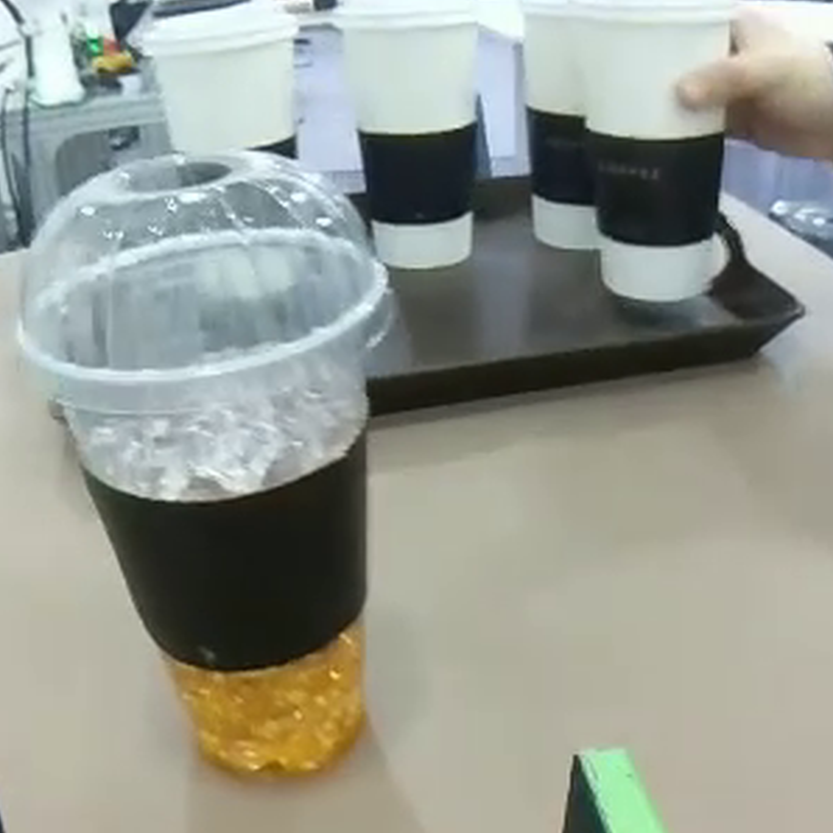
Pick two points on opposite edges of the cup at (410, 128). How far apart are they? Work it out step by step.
Real size ≈ 7.1 cm
Edge pixels: (359, 128), (476, 128)
Size in pixels = 476 − 359 = 117 px
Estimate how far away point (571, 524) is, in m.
0.40
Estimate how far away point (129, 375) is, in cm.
20.8
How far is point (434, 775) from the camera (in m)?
0.30
